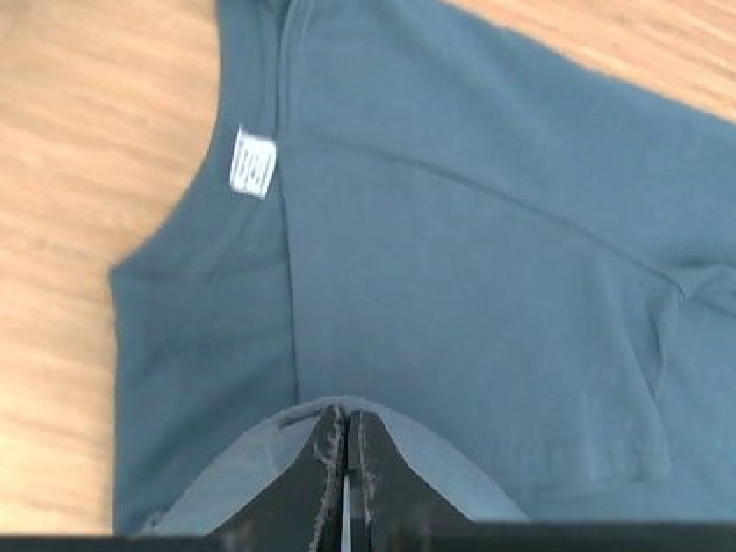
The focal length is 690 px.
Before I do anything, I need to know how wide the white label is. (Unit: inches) About 0.8in.
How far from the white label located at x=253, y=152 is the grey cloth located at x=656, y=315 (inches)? They're about 9.1in apart.
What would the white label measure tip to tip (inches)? About 1.2in, I think.
